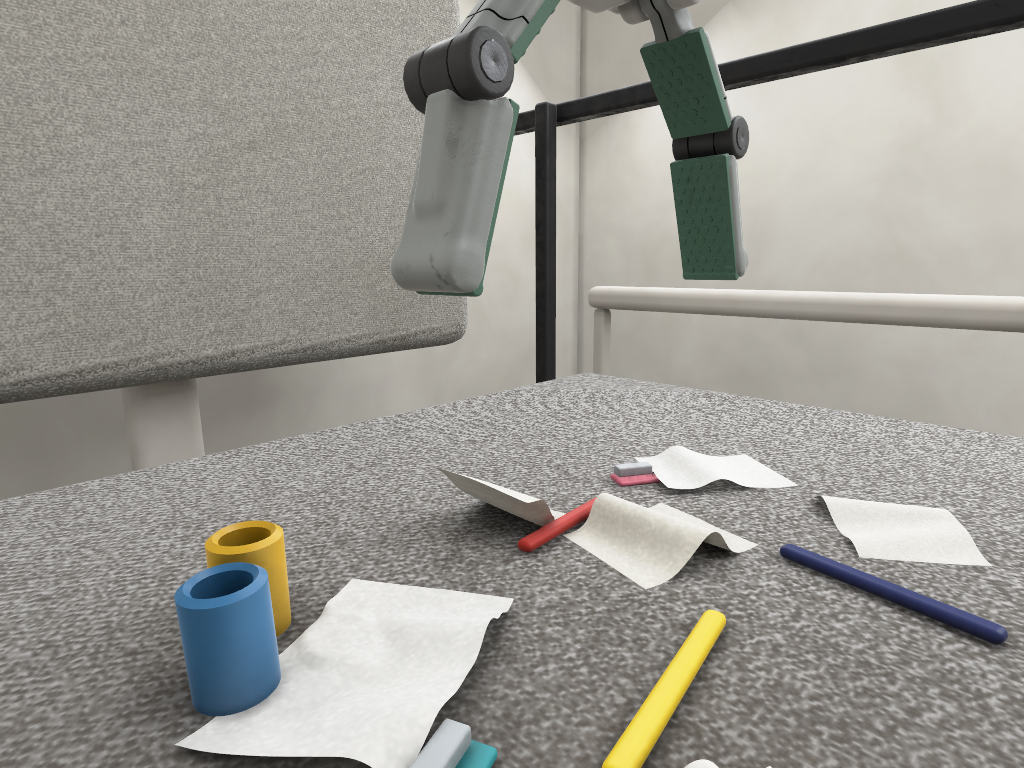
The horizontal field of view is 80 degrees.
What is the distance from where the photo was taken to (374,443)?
30.14 inches

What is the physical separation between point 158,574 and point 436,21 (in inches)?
53.90

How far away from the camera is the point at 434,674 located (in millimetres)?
322

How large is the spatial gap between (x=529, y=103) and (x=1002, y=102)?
162.2 centimetres

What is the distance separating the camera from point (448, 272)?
0.470ft

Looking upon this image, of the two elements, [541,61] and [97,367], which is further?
[541,61]

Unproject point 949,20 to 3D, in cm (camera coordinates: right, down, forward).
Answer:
(77.0, -64.0, 106.8)

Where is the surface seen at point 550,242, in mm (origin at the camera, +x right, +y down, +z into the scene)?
(111, -407, 1747)

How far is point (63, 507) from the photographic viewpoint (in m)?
0.574

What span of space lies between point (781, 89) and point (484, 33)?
8.103 ft

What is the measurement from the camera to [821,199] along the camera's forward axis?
84.54 inches

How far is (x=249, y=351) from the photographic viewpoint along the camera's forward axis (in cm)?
120.1

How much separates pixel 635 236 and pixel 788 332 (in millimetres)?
790

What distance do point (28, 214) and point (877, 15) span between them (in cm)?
236.0

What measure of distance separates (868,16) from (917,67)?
24.2 cm

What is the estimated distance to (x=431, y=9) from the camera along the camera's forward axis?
54.65 inches

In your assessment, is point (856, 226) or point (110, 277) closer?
point (110, 277)

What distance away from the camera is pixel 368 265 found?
1.360m

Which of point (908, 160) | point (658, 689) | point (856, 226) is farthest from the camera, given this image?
point (856, 226)

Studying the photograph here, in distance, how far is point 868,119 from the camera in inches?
79.19

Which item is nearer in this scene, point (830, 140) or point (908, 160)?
point (908, 160)

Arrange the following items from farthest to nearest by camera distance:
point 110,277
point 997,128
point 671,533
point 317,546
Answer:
point 997,128 → point 110,277 → point 317,546 → point 671,533

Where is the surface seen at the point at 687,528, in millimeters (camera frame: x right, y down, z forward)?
(131, 108, 454)
